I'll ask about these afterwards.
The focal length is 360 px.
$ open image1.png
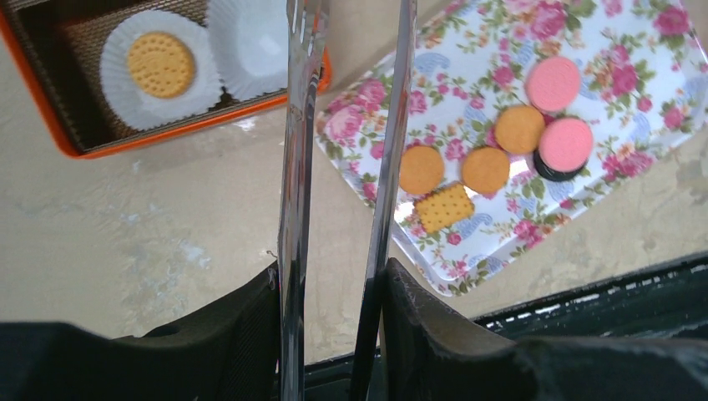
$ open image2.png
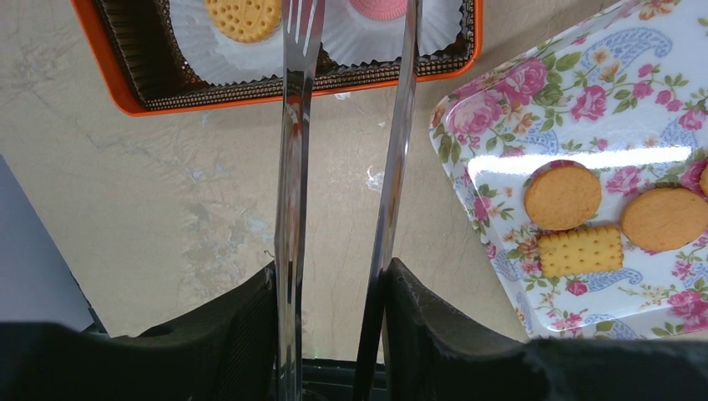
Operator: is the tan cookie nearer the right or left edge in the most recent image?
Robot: right
